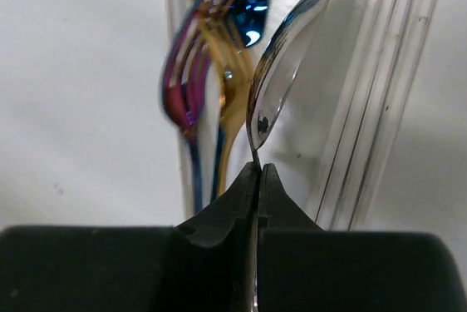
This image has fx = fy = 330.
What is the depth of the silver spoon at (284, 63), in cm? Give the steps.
Actual size ≈ 1.5 cm
Endpoints: (262, 55), (297, 69)
Size in pixels = √((297 − 262)² + (69 − 55)²) = 38 px
Distance = focal length × actual size / size in pixels = 330 × 1.5 / 38 = 13.0 cm
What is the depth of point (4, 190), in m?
0.245
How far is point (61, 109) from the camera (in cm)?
19.9
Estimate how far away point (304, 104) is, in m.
0.149
